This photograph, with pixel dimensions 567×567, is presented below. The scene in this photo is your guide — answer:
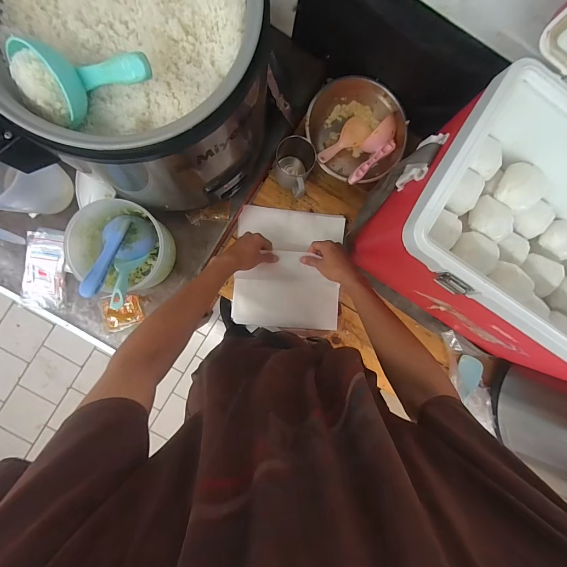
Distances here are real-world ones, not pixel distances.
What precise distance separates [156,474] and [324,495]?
14.7 centimetres

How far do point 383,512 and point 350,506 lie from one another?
0.069 feet

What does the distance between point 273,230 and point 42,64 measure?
47.3cm

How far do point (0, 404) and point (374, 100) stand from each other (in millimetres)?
1891

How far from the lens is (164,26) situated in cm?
38.6

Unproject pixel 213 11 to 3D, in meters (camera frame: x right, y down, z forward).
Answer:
(-0.089, -0.342, 0.388)

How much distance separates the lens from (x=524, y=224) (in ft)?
1.888

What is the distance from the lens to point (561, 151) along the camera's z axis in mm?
495

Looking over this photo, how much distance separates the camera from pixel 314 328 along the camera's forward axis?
0.757 meters

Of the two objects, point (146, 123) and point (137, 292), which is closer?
point (146, 123)

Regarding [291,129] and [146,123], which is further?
[291,129]

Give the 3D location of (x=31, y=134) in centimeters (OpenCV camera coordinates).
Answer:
(-28.5, -16.9, 34.9)

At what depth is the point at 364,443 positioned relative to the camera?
271 mm

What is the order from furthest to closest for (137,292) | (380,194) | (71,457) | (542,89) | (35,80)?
(137,292)
(380,194)
(542,89)
(35,80)
(71,457)

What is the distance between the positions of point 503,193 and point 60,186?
84.9 cm

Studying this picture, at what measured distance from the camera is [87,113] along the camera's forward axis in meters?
0.401

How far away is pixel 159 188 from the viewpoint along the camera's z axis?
0.578 meters

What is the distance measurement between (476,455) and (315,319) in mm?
474

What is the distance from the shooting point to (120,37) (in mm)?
412

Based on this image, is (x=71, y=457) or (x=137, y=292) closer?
(x=71, y=457)

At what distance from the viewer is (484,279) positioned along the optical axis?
0.423 m

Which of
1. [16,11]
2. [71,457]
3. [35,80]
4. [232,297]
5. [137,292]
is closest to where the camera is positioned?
[71,457]

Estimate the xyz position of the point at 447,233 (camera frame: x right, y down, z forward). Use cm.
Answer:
(26.8, -8.2, 50.2)
